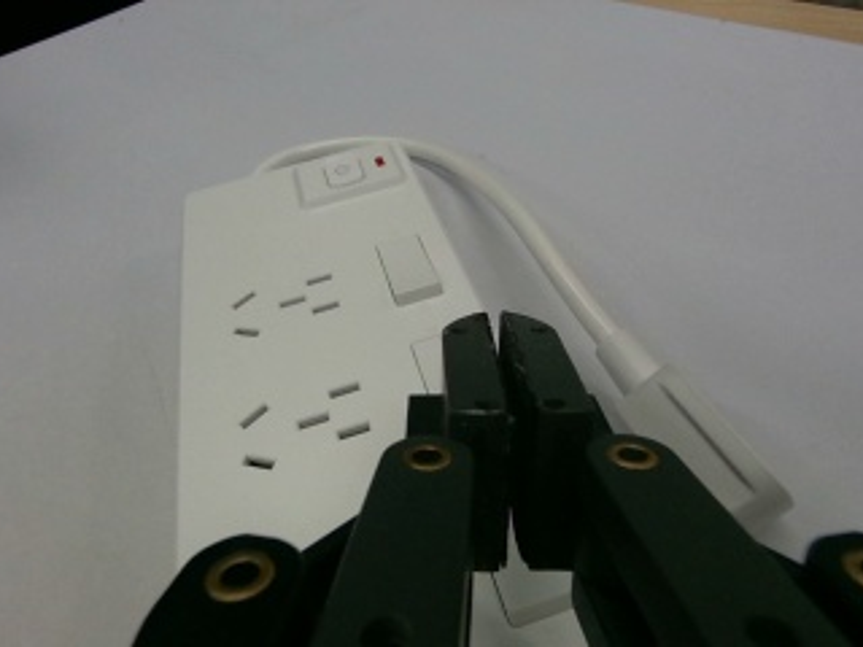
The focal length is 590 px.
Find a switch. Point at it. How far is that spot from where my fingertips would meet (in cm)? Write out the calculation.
Where the fingertips would meet: pixel (487, 357), depth ≈ 11.2 cm
Switch: pixel (411, 276), depth ≈ 16.9 cm
Forward = object depth - fingertip depth = 16.9 - 11.2 = 5.7 cm
Right of the fingertips ≈ -1.7 cm
Down from the fingertips ≈ -2.0 cm
Straight-line distance = √(forward² + right² + down²) = √(5.7² + (-1.7)² + (-2.0)²) = 6.3 cm
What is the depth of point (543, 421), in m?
0.075
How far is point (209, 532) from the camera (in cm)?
12.5
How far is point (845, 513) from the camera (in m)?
0.136
